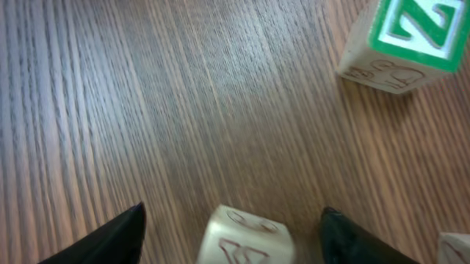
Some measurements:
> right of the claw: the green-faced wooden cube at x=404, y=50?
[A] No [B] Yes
[B]
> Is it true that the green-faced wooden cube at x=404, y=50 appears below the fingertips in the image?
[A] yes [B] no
[B]
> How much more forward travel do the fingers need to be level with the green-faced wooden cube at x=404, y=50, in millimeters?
13 millimeters
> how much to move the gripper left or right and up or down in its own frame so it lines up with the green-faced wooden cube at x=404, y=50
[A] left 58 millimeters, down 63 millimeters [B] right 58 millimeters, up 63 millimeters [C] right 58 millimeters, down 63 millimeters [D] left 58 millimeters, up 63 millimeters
[B]
